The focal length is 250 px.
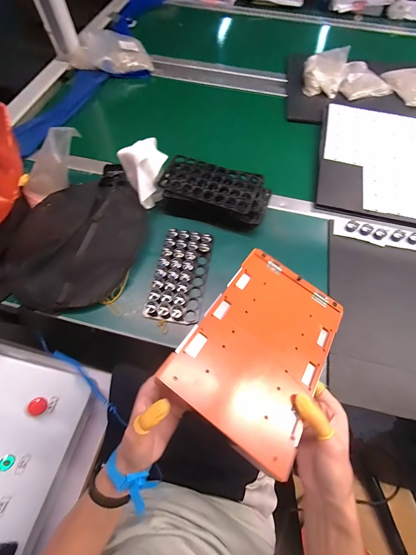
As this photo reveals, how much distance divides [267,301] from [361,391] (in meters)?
0.218

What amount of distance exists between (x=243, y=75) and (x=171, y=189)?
548 millimetres

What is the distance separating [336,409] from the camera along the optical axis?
0.998 feet

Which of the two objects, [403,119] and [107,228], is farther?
[403,119]

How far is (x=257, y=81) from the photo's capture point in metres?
0.759

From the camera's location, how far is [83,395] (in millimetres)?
495

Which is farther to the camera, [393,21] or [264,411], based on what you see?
[393,21]

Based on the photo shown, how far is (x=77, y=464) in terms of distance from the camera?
1.641ft

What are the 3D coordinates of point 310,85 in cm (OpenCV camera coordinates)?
(30.1, -56.1, 71.9)

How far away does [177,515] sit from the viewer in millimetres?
401

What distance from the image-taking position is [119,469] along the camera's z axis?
295 mm

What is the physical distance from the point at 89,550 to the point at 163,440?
0.612ft

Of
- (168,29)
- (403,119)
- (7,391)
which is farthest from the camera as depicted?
(168,29)

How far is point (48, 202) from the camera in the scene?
497mm

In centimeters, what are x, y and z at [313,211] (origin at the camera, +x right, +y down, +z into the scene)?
(24.2, -15.1, 56.1)

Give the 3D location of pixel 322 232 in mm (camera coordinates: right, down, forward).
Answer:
(250, -98, 535)

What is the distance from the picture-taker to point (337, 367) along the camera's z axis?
417 millimetres

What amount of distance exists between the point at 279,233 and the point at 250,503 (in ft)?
1.667

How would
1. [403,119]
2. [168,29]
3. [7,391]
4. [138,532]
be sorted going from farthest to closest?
[168,29] > [403,119] > [7,391] > [138,532]

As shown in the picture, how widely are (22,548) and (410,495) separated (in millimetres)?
998

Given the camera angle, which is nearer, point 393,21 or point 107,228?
point 107,228

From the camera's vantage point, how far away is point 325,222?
53.1 cm

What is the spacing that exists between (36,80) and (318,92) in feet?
2.805
